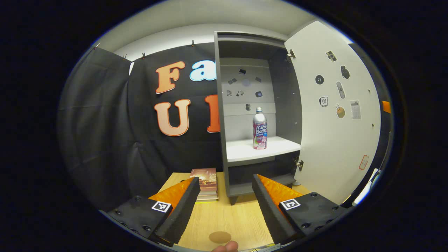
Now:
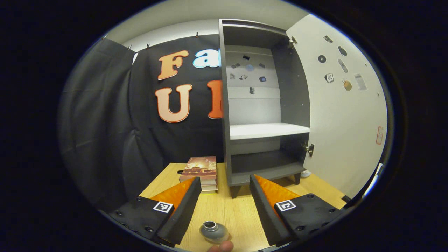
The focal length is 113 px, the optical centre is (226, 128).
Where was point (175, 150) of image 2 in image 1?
[177, 162]
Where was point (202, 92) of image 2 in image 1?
[200, 107]
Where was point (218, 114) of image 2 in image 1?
[216, 129]
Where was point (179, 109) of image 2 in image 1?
[179, 123]
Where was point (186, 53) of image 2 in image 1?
[182, 64]
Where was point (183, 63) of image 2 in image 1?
[180, 75]
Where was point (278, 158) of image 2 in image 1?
[272, 169]
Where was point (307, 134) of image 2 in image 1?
[298, 151]
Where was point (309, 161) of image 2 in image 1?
[299, 174]
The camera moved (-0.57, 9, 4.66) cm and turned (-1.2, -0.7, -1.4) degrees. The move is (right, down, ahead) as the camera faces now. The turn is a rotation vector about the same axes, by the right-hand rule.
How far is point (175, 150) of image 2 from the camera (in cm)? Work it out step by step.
Same point in image 1: (177, 162)
Lens distortion: too large to triangulate
Estimated depth ≈ 81.2 cm
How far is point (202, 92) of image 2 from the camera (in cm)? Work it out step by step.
Same point in image 1: (200, 107)
Lens distortion: too large to triangulate
Estimated depth ≈ 76.2 cm
